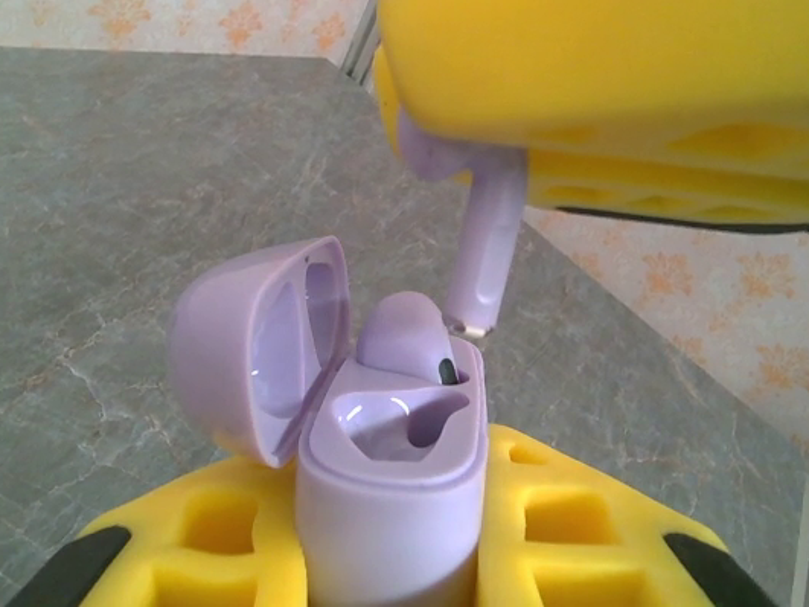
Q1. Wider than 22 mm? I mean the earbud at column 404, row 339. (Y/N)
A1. N

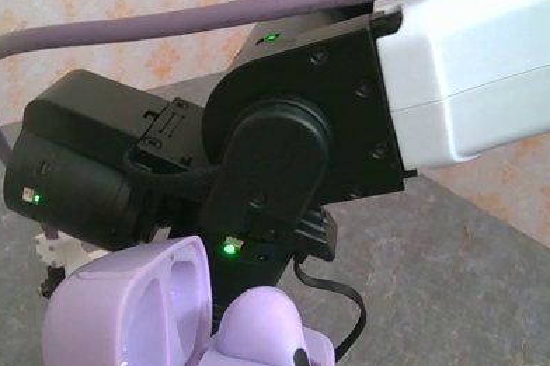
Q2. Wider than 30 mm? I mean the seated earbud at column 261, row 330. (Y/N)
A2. N

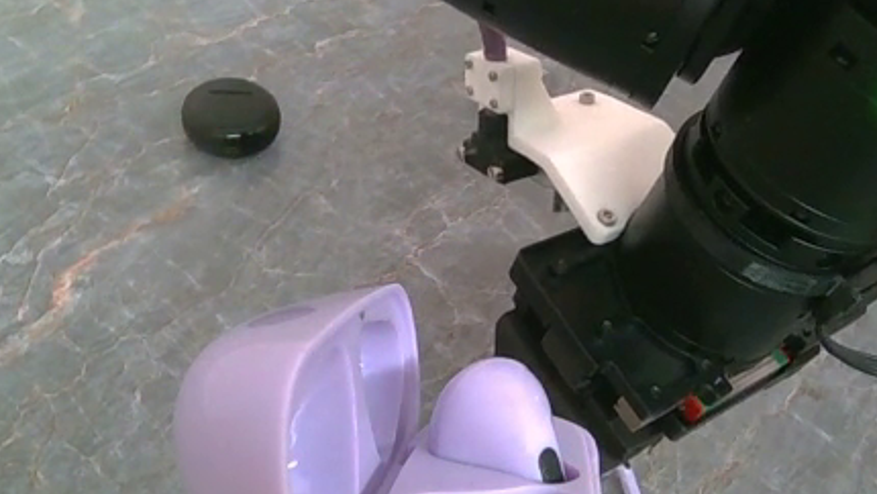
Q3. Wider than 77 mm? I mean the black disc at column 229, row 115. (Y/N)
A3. N

